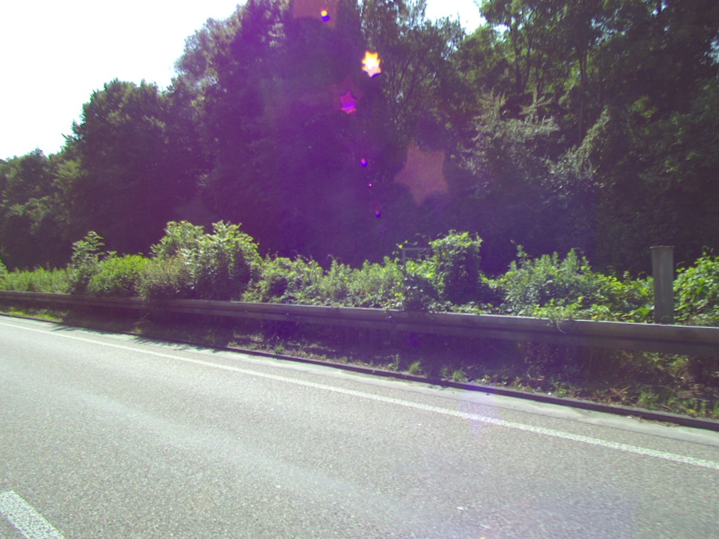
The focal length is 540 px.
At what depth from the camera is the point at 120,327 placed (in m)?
14.0

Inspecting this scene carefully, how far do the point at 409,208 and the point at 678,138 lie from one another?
14.5 metres

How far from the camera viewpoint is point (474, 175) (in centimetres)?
2667

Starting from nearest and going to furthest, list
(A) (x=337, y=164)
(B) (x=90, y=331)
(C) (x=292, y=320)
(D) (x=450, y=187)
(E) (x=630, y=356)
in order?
1. (E) (x=630, y=356)
2. (C) (x=292, y=320)
3. (B) (x=90, y=331)
4. (D) (x=450, y=187)
5. (A) (x=337, y=164)

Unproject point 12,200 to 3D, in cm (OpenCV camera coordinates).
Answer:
(-4936, -960, 7926)

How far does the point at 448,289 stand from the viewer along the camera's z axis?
8.52 meters

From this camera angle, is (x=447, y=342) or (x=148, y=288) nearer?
(x=447, y=342)

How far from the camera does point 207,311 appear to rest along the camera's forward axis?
1178 cm

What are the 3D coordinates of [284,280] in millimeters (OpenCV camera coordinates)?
(-1507, 214, 10999)

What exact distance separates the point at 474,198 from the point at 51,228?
57.3 m

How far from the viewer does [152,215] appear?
50927mm

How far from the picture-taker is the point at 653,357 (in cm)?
588

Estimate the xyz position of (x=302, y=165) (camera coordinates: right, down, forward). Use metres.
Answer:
(-3.82, -6.88, 36.77)

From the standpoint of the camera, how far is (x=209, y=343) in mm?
10839

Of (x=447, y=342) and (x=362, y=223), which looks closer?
(x=447, y=342)

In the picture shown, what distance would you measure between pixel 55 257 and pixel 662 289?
233 feet

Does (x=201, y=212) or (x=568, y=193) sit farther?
(x=201, y=212)

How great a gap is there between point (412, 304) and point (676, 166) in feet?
51.1

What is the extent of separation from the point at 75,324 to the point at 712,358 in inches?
623

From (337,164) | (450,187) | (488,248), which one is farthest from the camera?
(337,164)

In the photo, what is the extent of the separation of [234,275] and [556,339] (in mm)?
7860

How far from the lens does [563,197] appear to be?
75.9ft

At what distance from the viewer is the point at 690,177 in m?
18.4
